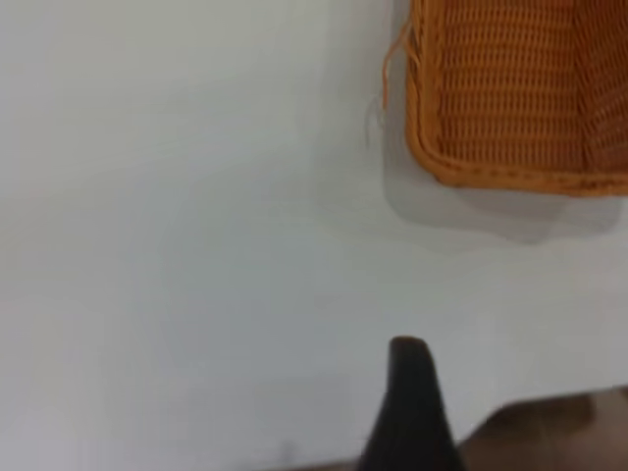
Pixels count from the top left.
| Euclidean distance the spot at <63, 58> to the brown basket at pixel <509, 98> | 42.3 centimetres |
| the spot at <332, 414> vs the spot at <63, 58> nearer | The spot at <332, 414> |
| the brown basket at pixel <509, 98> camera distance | 55.6 centimetres |
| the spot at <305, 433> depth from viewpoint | 47.5 centimetres |
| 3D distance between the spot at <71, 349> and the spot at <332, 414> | 21.9 centimetres |
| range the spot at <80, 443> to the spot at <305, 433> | 17.5 centimetres |
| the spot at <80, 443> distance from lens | 47.4 centimetres |
